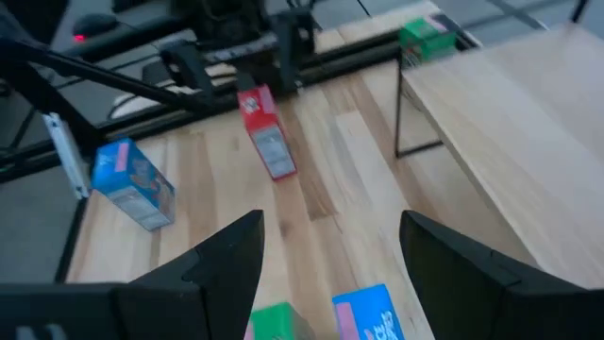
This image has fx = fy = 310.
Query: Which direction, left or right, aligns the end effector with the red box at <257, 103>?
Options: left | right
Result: left
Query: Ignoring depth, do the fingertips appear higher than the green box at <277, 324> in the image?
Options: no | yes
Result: yes
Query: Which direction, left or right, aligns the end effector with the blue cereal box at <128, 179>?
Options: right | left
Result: left
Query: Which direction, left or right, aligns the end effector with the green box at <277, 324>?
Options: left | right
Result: left
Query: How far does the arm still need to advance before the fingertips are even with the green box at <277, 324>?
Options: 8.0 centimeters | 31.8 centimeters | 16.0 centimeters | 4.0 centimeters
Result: 8.0 centimeters
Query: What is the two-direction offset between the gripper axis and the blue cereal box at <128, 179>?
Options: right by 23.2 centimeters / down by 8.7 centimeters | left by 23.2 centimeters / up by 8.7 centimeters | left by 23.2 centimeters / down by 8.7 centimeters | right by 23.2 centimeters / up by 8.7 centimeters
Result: left by 23.2 centimeters / down by 8.7 centimeters
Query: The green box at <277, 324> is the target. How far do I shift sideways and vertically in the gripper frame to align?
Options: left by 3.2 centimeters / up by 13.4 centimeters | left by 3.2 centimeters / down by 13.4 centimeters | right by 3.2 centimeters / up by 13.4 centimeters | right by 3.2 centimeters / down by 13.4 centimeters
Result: left by 3.2 centimeters / down by 13.4 centimeters
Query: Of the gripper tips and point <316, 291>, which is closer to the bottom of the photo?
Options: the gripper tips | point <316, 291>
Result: point <316, 291>
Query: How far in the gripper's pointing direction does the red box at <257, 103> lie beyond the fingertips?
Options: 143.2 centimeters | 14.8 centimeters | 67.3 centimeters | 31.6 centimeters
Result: 31.6 centimeters
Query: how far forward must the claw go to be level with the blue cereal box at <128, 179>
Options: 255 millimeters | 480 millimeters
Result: 255 millimeters
